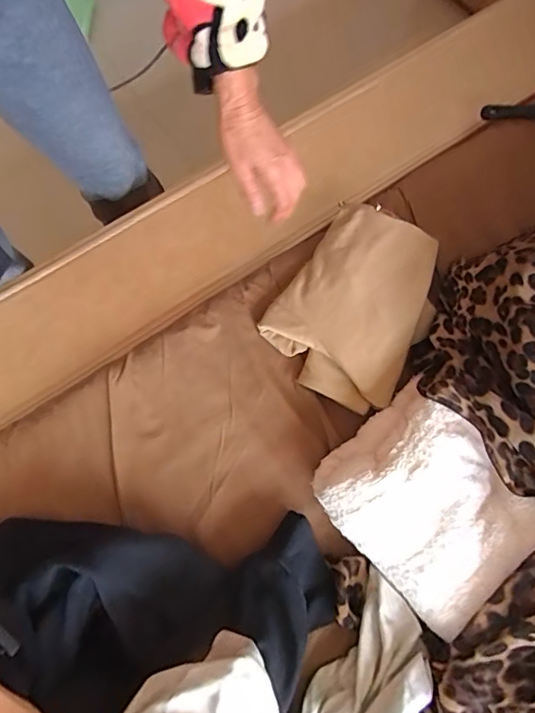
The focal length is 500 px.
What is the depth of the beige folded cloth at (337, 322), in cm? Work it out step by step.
Opposite edges: (399, 217), (310, 389)
True span ≈ 24.5 cm
Span in the image = √((399 − 310)² + (389 − 217)²) = 194 px
Depth = focal length × true span ÷ span in the image = 500 × 24.5 ÷ 194 = 63.1 cm
